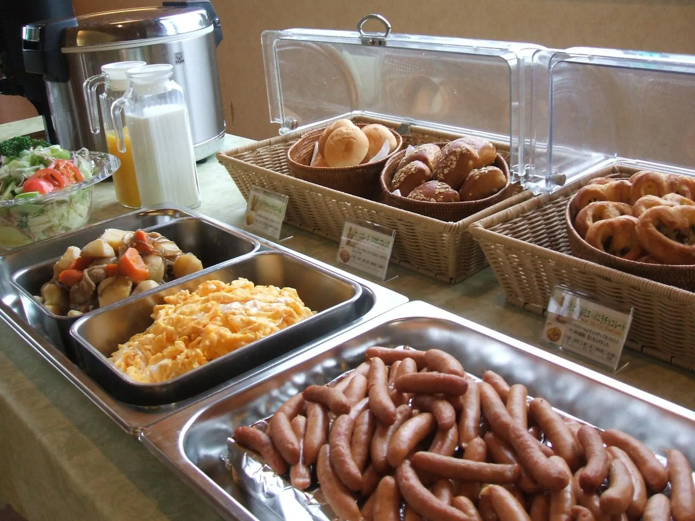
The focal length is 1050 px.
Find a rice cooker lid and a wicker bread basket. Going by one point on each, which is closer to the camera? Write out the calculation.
Rice cooker lid: at (134, 28), depth ≈ 187.4 cm
Wicker bread basket: at (340, 208), depth ≈ 158.9 cm
Depths: 158.9 < 187.4
Closer: wicker bread basket
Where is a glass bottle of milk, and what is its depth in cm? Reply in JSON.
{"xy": [158, 136], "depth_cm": 175.3}
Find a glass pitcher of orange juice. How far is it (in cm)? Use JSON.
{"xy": [105, 103], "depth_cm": 179.3}
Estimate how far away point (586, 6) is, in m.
2.342
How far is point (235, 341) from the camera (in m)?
1.329
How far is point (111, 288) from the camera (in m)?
1.479
